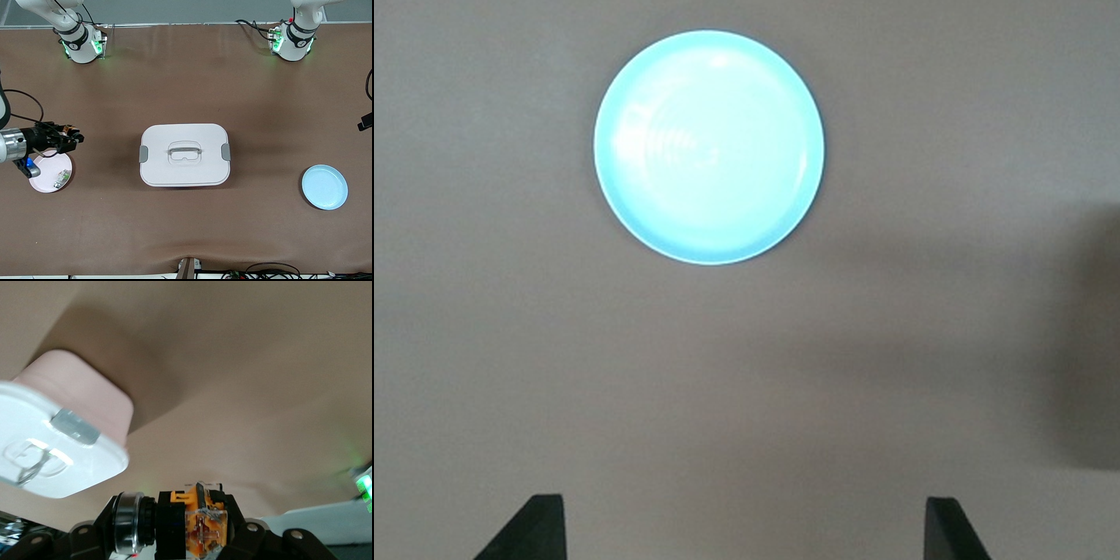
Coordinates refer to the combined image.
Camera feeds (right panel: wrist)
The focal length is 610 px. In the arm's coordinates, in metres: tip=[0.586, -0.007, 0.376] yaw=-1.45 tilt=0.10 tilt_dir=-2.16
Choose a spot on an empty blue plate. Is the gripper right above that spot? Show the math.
Empty blue plate: at (710, 147)
Going straight down, the gripper lands at: (738, 305)
Offset right in the image: about -0.018 m
Offset up in the image: about 0.134 m
Image right, in the arm's axes = (cos(yaw), sin(yaw)) = (cos(-1.45), sin(-1.45)) = (0.121, -0.993)
Image up, in the arm's axes = (-sin(yaw), cos(yaw)) = (0.993, 0.121)
Move = offset right * image right + offset up * image up = -0.018 * (0.121, -0.993) + 0.134 * (0.993, 0.121) = (0.131, 0.034) m
Goal = tip + move = (0.586, -0.007) + (0.131, 0.034) = (0.717, 0.027) m
Length of the move = sqrt(0.131^2 + 0.034^2) = 0.135 m
Lined up (within 0.02 m)? 0.135 >= 0.02, so no
